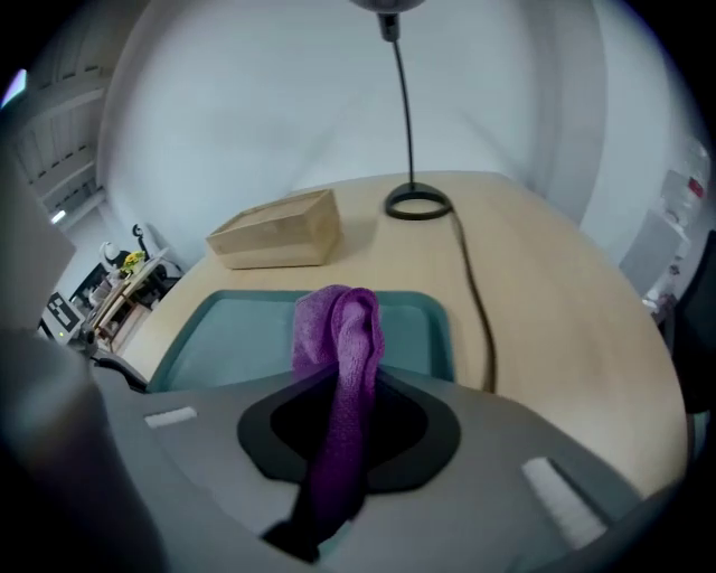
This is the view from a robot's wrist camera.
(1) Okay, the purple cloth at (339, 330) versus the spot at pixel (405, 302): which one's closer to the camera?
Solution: The purple cloth at (339, 330) is nearer the lens.
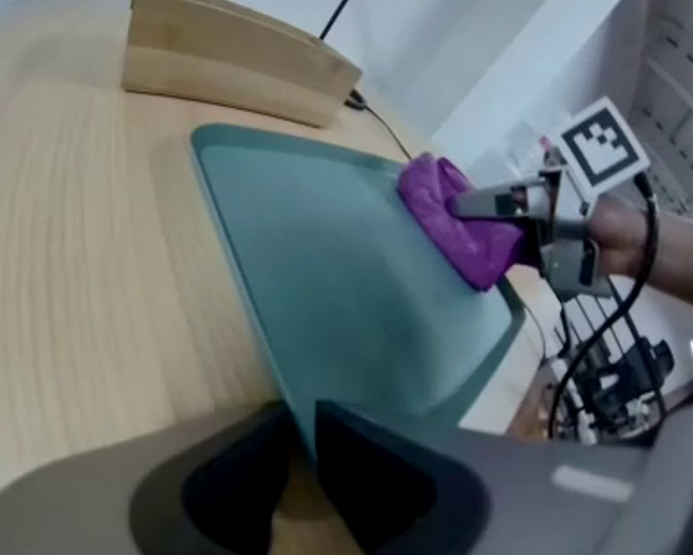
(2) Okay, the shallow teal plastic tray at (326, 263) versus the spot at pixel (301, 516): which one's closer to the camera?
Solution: The spot at pixel (301, 516) is nearer the lens.
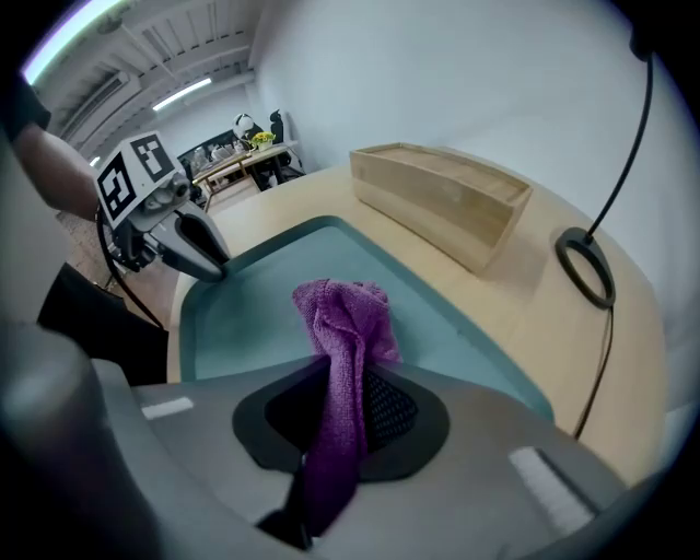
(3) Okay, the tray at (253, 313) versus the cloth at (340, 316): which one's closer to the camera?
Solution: The cloth is nearer the lens.
